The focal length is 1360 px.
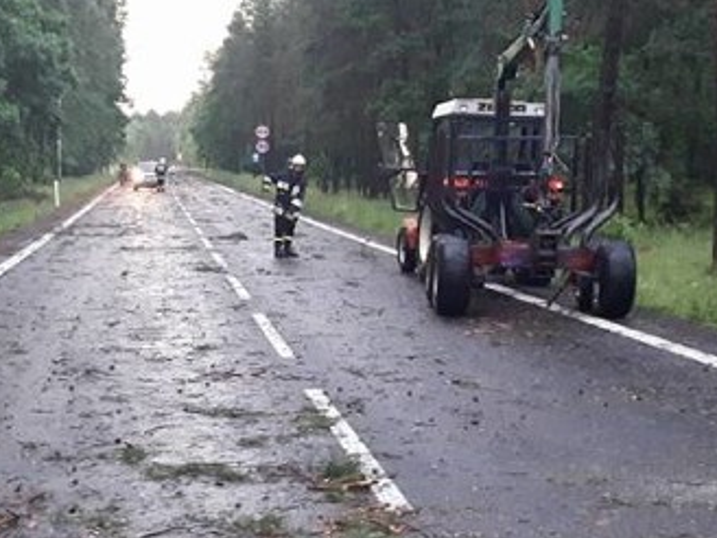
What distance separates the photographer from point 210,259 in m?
26.1

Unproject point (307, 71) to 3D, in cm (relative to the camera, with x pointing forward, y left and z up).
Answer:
(6214, 238, 887)

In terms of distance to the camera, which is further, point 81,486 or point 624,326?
point 624,326

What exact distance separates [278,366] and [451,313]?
4538 millimetres

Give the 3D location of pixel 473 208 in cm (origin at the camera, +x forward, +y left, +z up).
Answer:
(1899, -154, 81)

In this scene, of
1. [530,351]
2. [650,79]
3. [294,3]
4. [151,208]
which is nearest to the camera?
[530,351]

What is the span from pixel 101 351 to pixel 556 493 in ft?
21.8

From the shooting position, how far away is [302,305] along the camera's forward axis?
58.7 ft

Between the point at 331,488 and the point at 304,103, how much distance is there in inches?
2476

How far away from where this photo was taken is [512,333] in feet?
49.7

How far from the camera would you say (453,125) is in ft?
61.4

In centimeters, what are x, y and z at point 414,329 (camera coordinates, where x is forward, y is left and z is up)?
(1542, -61, -68)

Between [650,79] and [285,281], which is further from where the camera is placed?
[650,79]

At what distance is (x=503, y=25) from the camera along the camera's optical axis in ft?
149

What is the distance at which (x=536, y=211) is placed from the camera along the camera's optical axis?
1816cm

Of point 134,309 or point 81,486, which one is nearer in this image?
point 81,486

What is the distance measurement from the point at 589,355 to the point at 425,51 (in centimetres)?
3752

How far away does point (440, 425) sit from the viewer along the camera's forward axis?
9657mm

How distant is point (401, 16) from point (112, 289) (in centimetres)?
3238

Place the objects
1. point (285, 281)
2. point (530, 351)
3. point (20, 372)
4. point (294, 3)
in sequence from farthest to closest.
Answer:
point (294, 3), point (285, 281), point (530, 351), point (20, 372)

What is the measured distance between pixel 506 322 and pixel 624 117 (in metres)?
24.8

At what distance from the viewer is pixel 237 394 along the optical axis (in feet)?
35.4

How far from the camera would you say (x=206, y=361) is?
12610mm
